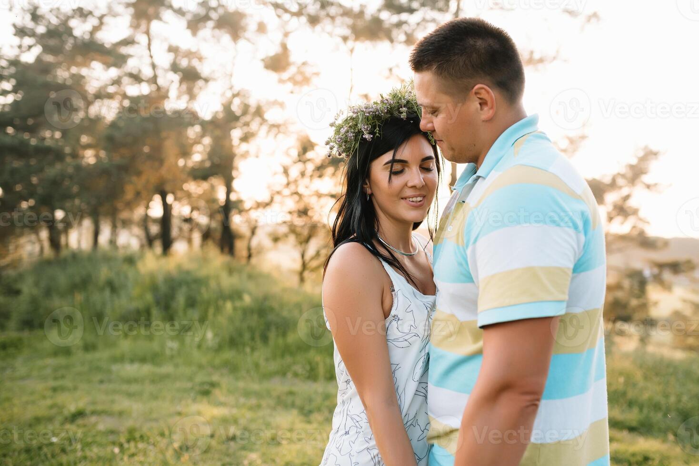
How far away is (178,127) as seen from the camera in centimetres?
1728

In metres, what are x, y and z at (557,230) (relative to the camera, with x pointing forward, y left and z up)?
(1.29, -0.53, 0.01)

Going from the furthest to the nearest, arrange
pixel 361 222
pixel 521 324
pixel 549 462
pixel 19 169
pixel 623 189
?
pixel 19 169, pixel 623 189, pixel 361 222, pixel 549 462, pixel 521 324

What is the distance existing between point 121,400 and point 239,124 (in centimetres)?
1269

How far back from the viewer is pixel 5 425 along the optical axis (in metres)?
5.67

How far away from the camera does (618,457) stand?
5012 millimetres

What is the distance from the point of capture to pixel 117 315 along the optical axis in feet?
33.8

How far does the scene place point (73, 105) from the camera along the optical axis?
59.1 ft

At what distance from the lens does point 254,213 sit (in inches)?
750

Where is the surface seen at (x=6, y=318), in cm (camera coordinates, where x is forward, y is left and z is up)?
(1218, 831, -207)

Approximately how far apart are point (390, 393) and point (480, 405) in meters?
0.69

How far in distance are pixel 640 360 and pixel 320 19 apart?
10.5 metres

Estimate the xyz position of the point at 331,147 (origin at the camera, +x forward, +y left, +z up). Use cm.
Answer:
(272, 10, 47)

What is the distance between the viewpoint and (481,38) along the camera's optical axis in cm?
166

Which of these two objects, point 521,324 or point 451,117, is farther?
point 451,117

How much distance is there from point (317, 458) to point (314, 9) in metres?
11.2

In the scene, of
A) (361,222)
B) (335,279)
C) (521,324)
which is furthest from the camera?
(361,222)

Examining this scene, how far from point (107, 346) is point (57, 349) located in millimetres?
958

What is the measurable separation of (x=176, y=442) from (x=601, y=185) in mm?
12032

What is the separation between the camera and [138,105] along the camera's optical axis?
1767 cm

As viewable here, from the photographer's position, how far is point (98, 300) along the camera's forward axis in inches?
428

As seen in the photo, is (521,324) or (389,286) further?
(389,286)

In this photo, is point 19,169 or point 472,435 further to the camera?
point 19,169
